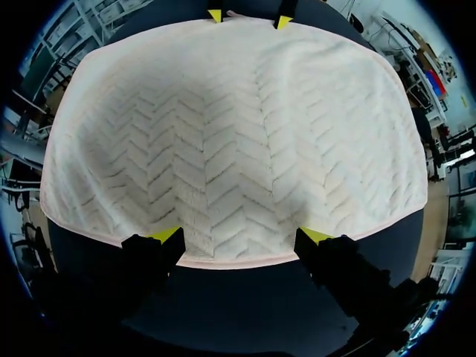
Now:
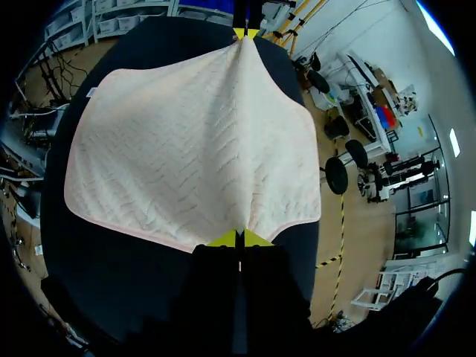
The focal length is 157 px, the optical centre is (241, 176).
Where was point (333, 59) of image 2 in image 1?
[369, 22]
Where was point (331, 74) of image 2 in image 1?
[372, 39]
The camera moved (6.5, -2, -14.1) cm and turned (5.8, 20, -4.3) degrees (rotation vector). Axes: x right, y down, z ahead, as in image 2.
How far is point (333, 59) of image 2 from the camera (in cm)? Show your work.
Match in image 1: (369, 22)
Lens distortion: too large to triangulate
Estimated depth ≈ 143.0 cm
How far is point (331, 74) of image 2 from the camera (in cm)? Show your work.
Match in image 1: (372, 39)
Lens distortion: too large to triangulate
Estimated depth ≈ 163.1 cm
